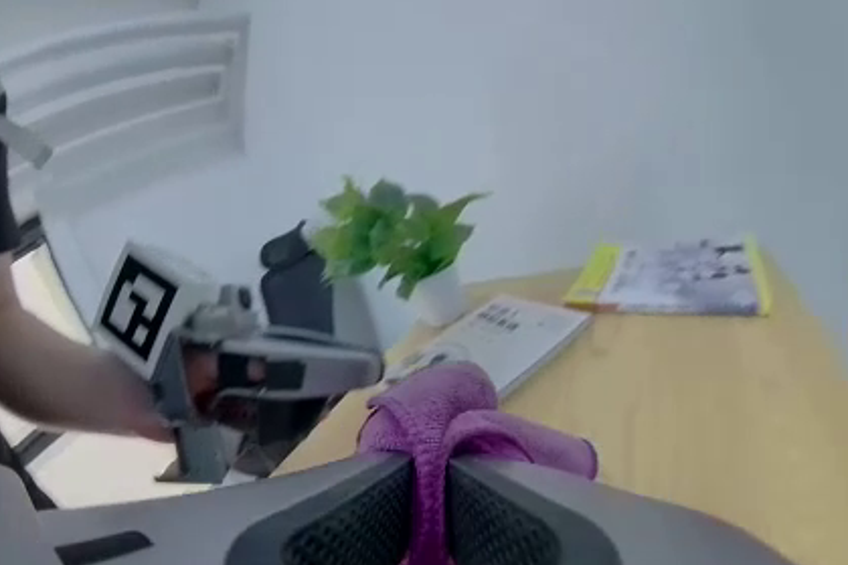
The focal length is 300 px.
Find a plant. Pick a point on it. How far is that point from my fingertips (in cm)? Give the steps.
Where the fingertips would meet: at (418, 451), depth ≈ 10.7 cm
Plant: at (393, 231), depth ≈ 48.3 cm
Ahead = object depth - fingertip depth = 48.3 - 10.7 = 37.6 cm
Right of the fingertips ≈ -6.4 cm
Down from the fingertips ≈ -17.6 cm
Distance = √(ahead² + right² + down²) = √(37.6² + (-6.4)² + (-17.6)²) = 42.0 cm
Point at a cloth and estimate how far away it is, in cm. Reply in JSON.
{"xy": [438, 414], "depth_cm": 10.8}
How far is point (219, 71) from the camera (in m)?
1.17
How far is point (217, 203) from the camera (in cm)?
135.3
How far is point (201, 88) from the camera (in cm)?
119.5
